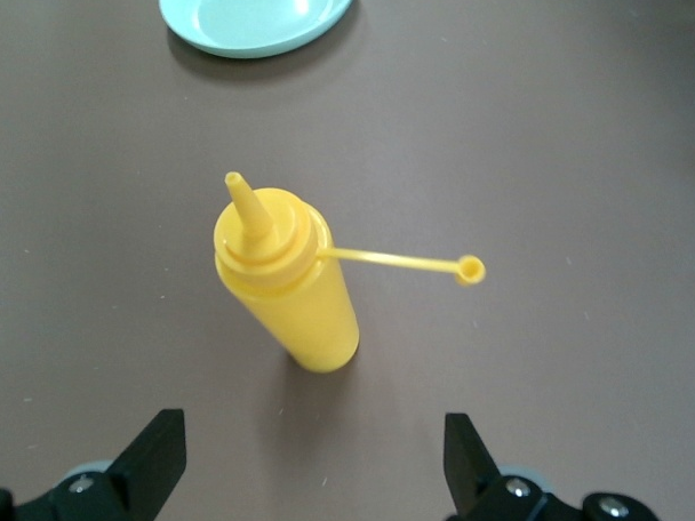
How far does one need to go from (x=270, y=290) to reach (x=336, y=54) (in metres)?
0.321

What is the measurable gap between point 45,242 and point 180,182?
4.61 inches

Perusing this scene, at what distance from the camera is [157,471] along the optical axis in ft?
0.418

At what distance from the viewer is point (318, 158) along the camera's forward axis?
0.361 metres

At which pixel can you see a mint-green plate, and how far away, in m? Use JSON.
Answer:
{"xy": [253, 15], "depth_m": 0.437}

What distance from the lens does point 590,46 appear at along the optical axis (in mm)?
385

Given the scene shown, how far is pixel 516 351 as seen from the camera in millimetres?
280

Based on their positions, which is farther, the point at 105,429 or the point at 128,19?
the point at 128,19

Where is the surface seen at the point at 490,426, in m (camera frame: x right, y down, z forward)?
(0.086, 0.099, 0.263)

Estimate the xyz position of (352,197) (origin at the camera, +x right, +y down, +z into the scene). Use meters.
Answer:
(0.004, -0.049, 0.342)

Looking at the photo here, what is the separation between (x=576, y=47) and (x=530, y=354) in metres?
0.283

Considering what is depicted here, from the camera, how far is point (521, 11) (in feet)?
1.351

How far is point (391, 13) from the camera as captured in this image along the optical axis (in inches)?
16.87

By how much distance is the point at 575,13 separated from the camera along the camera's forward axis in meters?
0.404

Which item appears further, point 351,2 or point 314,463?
point 351,2

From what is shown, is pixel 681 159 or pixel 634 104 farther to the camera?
pixel 634 104

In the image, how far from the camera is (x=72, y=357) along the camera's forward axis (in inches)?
12.17

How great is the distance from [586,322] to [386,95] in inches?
9.50
